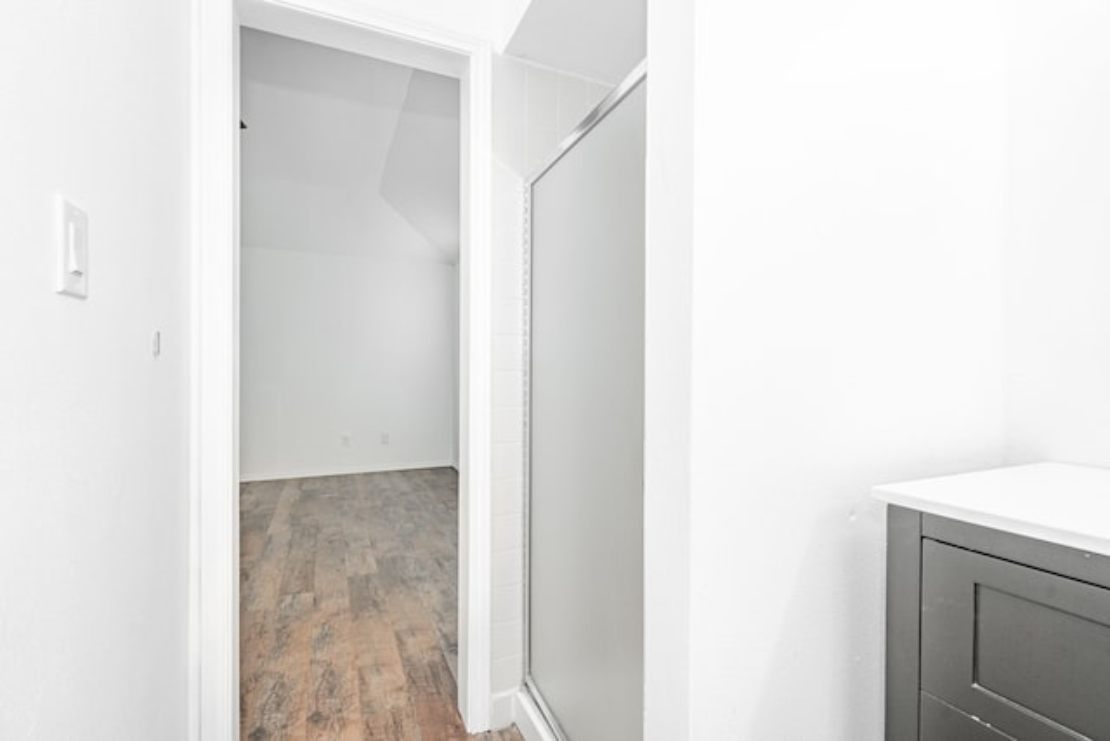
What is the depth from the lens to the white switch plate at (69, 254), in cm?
65.4
